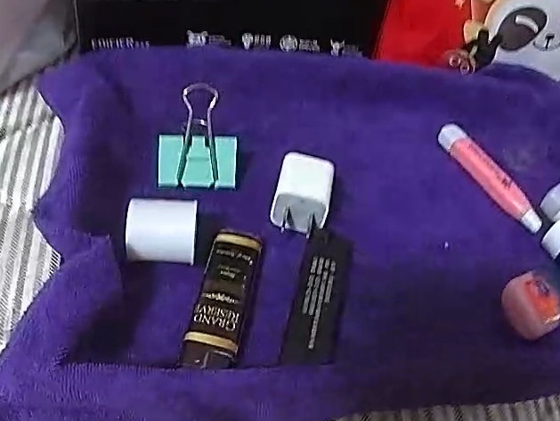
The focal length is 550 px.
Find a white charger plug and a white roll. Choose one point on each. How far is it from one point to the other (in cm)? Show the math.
White charger plug: pixel (303, 192), depth ≈ 26.0 cm
White roll: pixel (160, 232), depth ≈ 24.2 cm
Difference in the image plane ≈ 7.0 cm
Depth difference = 26.0 - 24.2 = 1.8 cm
Distance = √(difference in the image plane² + depth difference²) = √(7.0² + 1.8²) = 7.2 cm
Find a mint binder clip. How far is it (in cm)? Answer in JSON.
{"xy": [198, 160], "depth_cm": 28.3}
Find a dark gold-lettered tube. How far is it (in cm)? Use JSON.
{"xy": [223, 299], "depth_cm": 24.1}
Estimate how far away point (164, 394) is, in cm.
19.7
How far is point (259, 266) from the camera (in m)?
0.27
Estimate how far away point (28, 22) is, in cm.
30.3
